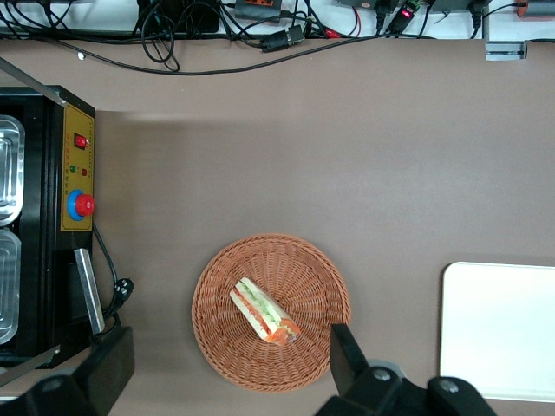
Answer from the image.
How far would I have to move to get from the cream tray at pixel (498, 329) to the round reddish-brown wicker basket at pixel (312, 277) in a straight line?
That's roughly 0.387 m.

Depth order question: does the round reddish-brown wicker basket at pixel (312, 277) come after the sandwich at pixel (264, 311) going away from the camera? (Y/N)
Y

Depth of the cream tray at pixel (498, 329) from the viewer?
Estimated at 0.668 m.

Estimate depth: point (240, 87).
About 0.701 m.

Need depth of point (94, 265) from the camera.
I'd estimate 0.682 m.

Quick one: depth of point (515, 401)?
Around 0.662 m.

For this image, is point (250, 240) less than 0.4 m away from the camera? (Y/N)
N

